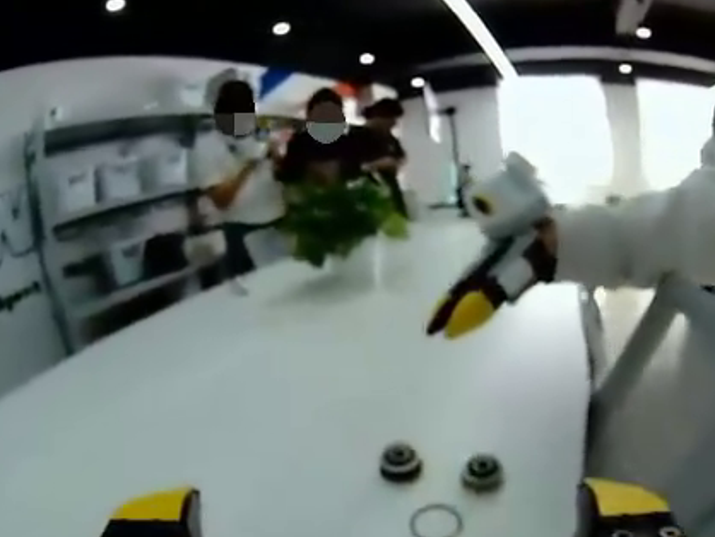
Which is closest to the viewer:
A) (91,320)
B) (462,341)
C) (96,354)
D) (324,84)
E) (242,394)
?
(242,394)

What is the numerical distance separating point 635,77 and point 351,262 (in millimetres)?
5155

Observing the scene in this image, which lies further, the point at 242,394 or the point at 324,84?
the point at 324,84

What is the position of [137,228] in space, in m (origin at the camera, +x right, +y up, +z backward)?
(-1.627, 0.351, -2.342)

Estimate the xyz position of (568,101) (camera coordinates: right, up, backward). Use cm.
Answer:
(281.5, 242.9, -403.4)

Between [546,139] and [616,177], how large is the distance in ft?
3.608

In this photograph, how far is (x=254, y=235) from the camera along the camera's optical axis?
150.7cm

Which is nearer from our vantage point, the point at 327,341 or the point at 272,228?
the point at 327,341

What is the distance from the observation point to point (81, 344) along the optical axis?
73.07 inches

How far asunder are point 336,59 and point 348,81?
1.282 feet

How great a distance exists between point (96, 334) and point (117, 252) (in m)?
0.585

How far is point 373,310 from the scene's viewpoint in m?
0.792

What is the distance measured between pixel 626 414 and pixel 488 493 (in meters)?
0.175

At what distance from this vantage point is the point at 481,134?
4.881 metres

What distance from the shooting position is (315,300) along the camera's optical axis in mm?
933

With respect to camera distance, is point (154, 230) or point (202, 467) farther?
point (154, 230)

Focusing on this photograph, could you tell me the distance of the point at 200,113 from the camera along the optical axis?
2.229 m

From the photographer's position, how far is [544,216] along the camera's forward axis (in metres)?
0.327

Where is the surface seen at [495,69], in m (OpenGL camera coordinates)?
(1.924, 3.008, -4.501)

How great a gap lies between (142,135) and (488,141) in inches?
172.91

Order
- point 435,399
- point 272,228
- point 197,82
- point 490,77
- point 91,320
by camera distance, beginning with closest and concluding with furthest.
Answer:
point 435,399, point 272,228, point 91,320, point 197,82, point 490,77

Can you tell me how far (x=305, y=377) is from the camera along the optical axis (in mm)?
544

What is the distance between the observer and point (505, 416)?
14.67 inches
